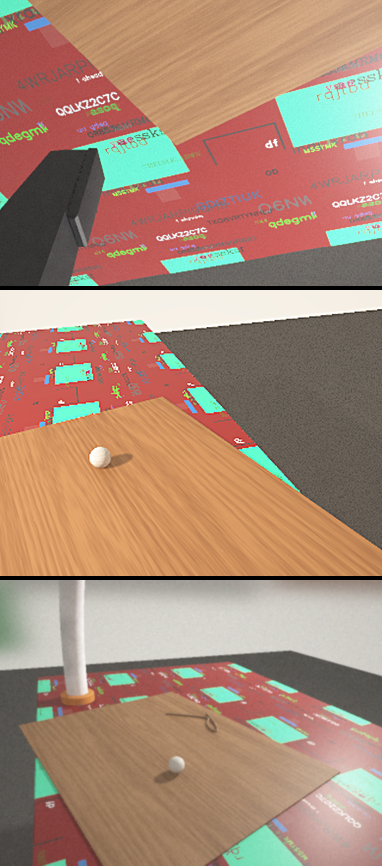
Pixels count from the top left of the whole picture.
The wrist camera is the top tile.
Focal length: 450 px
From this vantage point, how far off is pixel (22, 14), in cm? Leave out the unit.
44.8
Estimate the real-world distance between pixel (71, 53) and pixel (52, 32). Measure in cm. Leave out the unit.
2.8
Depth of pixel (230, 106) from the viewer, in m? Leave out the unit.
0.503
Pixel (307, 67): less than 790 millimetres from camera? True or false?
True.
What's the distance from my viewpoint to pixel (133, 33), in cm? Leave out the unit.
44.9
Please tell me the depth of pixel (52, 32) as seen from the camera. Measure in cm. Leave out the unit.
46.0
